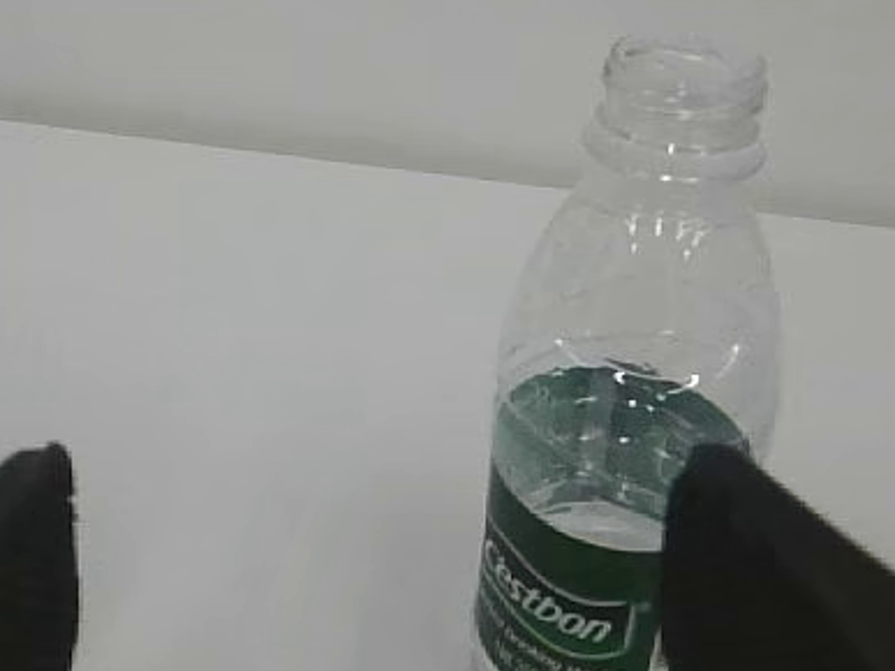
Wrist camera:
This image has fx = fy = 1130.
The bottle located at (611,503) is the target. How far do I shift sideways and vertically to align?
50 millimetres to the right; 65 millimetres down
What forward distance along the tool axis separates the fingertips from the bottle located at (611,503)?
about 81 millimetres
